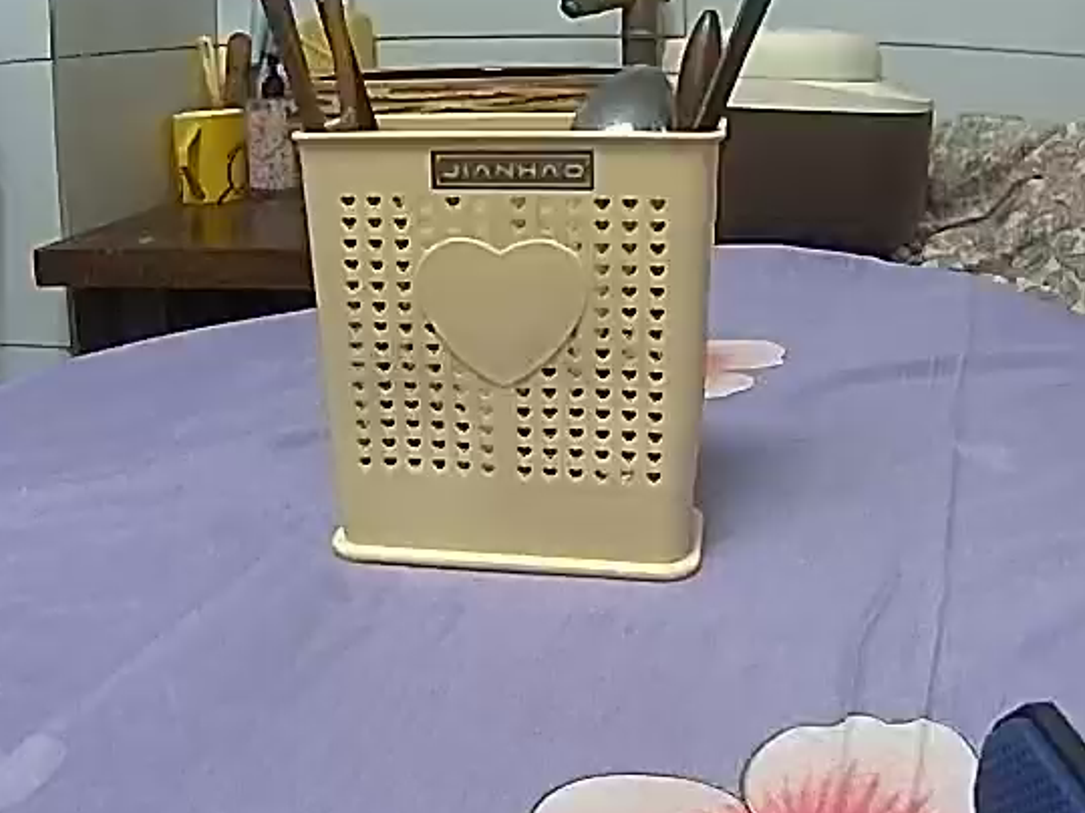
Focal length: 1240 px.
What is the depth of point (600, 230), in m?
0.39
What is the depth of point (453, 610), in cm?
40.6
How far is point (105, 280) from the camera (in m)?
1.13
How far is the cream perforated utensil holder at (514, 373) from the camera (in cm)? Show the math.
Actual span ≈ 13.0 cm
Edge pixels: (318, 334), (702, 355)
Span in the image = √((702 − 318)² + (355 − 334)²) = 385 px
Distance from the camera = focal length × actual span / span in the image = 1240 × 13.0 / 385 = 41.9 cm
